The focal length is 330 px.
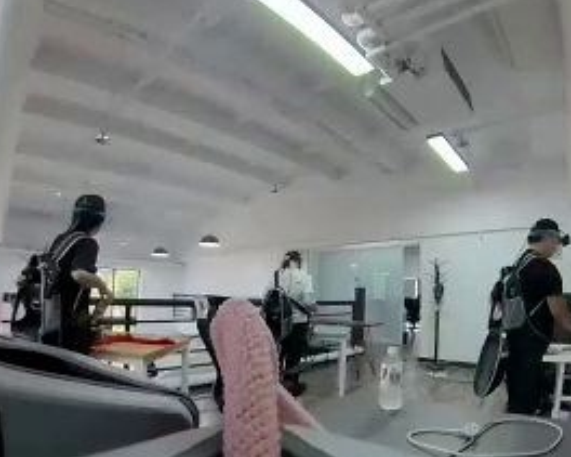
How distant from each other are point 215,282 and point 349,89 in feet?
12.71

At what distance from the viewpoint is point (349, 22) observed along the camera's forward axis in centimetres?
198.9

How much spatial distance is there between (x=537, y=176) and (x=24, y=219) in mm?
8511

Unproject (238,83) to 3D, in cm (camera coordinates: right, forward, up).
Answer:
(-50.2, 352.0, 164.3)

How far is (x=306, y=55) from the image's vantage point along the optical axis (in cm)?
310.1

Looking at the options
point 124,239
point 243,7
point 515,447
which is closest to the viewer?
point 515,447

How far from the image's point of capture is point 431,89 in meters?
2.73

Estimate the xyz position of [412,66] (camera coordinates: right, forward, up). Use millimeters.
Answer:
(1040, 2491, 1332)

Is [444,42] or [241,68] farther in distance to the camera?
[241,68]

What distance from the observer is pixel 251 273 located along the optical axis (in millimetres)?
5734

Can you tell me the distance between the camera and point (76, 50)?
2754 millimetres

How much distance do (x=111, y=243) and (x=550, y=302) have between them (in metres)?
5.83

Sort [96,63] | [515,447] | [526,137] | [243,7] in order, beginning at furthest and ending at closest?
[526,137] → [96,63] → [243,7] → [515,447]

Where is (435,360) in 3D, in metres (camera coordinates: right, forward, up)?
(2.575, 5.005, -2.173)

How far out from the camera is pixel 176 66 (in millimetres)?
3148

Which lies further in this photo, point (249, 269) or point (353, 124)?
point (249, 269)

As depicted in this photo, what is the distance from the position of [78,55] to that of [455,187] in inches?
222.42

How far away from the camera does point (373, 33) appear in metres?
2.05

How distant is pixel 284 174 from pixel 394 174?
2044mm

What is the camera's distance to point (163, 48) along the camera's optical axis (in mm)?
2731

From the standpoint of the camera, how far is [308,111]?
414.4 cm

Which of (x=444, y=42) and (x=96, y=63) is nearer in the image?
(x=444, y=42)

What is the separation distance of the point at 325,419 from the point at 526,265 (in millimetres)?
1692
